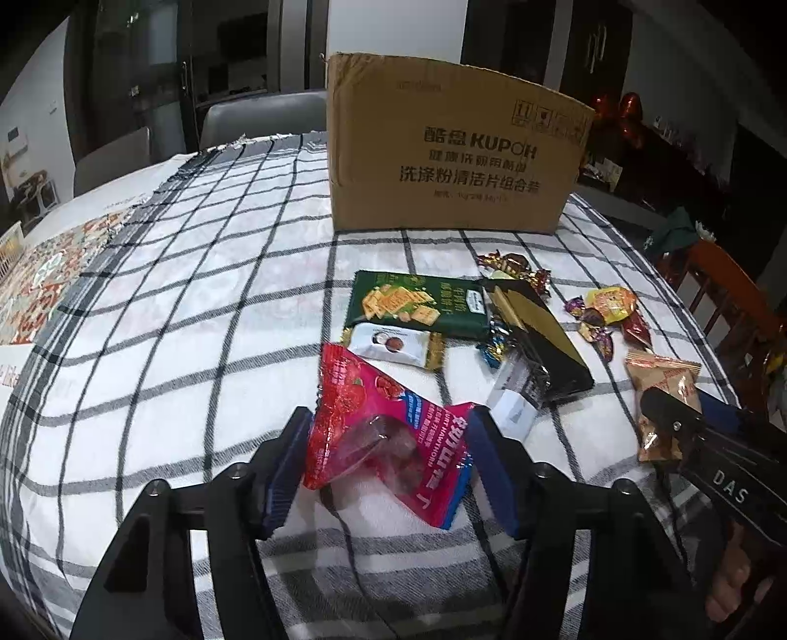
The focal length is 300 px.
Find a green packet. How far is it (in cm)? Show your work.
Pixel: (427, 303)
Edges: (350, 297), (485, 310)
Apparent size = sqrt((485 - 350)^2 + (310 - 297)^2) = 136 px
Actual size ≈ 8.3 cm
Depth = focal length * actual size / apparent size = 300 * 8.3 / 136 = 18.3 cm
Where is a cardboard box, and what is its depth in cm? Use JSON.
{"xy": [433, 143], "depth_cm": 19.4}
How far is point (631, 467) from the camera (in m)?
0.121
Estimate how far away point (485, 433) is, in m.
0.094
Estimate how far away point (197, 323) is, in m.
0.171
